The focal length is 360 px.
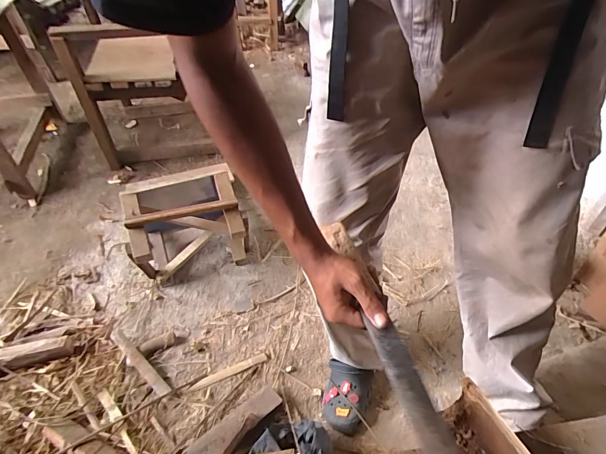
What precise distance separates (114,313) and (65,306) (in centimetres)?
15.8

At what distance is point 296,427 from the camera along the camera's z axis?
75.4cm

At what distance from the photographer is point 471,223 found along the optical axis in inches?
22.81

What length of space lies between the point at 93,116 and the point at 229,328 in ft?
3.443

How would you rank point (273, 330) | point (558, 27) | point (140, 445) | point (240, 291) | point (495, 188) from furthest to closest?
point (240, 291), point (273, 330), point (140, 445), point (495, 188), point (558, 27)

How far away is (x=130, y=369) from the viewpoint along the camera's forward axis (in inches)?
36.40

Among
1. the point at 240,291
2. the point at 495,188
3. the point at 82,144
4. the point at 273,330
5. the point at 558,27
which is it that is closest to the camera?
the point at 558,27

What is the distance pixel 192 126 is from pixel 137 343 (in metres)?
1.187

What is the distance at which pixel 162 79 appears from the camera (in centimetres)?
147.9

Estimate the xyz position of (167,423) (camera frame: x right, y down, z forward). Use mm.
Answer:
(-316, 462, 835)

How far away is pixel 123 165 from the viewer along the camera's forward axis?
163.5 cm

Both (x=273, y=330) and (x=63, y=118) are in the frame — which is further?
(x=63, y=118)

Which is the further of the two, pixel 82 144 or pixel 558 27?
pixel 82 144

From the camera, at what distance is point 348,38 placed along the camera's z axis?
45.7cm

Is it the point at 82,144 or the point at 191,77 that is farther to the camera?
the point at 82,144

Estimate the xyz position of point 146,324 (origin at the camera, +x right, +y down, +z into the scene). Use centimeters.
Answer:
(-44.3, 28.4, 104.5)

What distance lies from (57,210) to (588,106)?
64.79 inches

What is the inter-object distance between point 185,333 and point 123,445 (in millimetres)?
301

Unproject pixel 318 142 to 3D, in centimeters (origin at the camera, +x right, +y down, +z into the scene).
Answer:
(2.5, -12.4, 54.8)

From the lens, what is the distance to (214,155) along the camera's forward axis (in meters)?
1.708

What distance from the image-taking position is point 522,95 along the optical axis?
0.418 m

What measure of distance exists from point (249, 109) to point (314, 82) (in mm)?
149

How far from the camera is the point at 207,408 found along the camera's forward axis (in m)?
0.851
